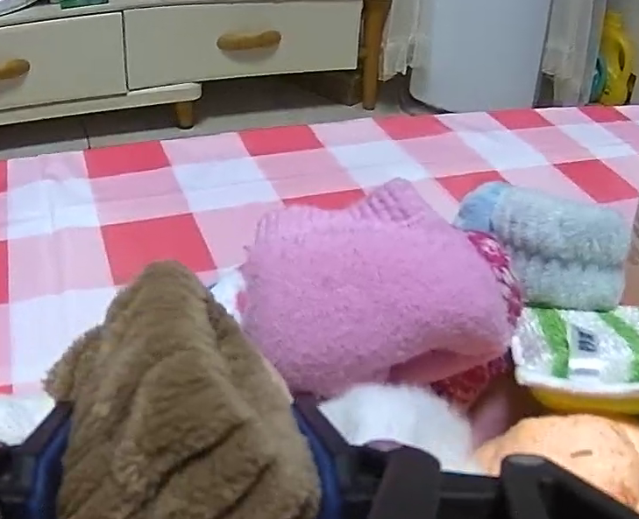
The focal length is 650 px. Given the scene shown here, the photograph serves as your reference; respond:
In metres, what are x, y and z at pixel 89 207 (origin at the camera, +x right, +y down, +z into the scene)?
(-0.134, -0.031, 0.366)

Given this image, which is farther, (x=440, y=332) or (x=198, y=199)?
(x=198, y=199)

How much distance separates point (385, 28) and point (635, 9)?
2.888ft

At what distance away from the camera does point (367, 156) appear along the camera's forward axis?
44.5 centimetres

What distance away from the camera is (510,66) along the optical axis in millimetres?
1440

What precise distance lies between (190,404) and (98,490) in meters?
0.023

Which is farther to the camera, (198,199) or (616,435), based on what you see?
(198,199)

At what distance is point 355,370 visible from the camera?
197mm

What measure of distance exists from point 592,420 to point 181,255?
0.227 m

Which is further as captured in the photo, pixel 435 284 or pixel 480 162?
pixel 480 162

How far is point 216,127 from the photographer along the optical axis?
4.521 feet

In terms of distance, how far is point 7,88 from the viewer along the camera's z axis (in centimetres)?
116.4

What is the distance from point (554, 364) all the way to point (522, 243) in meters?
0.103

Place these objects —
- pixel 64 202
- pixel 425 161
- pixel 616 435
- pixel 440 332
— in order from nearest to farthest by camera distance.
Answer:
1. pixel 616 435
2. pixel 440 332
3. pixel 64 202
4. pixel 425 161

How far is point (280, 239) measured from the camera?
222 millimetres

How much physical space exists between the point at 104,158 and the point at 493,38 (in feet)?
3.959

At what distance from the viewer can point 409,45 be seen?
4.759 feet

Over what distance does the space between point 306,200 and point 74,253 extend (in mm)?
140

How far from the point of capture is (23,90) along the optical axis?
1181mm

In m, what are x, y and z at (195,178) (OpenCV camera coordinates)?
(-0.077, -0.051, 0.403)

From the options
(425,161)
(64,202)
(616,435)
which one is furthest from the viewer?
(425,161)

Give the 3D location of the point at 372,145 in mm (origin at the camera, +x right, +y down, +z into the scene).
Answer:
(38, -80, 458)

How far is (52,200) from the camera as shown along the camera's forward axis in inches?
14.54
